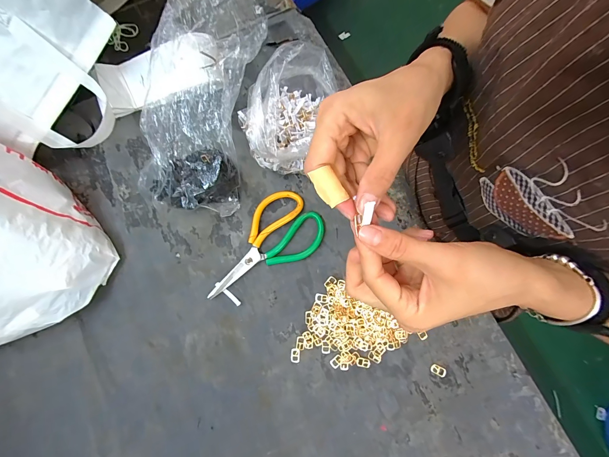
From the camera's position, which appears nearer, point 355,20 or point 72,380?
point 72,380

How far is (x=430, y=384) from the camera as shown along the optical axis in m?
0.39

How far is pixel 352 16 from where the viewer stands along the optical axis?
4.316 ft

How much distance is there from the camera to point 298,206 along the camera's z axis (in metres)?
0.43

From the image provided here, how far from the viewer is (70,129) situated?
459 mm

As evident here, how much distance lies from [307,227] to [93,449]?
0.42 m

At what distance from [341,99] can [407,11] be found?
5.188ft

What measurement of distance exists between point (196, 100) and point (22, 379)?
0.47m

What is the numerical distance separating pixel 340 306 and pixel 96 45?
1.653 ft

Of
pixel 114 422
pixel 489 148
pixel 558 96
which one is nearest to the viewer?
pixel 558 96

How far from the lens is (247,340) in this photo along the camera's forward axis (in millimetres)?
406

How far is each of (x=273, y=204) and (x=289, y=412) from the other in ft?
0.96

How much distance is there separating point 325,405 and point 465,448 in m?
0.19

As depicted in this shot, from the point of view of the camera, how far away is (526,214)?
0.24 m

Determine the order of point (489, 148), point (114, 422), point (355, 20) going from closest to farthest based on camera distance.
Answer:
point (489, 148)
point (114, 422)
point (355, 20)

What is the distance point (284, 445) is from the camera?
0.38 m

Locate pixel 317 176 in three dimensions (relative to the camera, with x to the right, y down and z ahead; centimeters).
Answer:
(0.9, -3.5, 18.8)

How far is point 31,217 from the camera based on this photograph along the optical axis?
1.197 ft

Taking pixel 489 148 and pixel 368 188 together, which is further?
pixel 489 148

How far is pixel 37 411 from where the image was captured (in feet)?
1.30

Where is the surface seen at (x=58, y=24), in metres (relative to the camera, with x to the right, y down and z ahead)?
(-0.323, -0.268, 0.373)

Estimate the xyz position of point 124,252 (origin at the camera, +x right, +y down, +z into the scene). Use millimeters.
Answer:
(-275, 37, 435)

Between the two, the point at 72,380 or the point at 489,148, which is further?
the point at 72,380
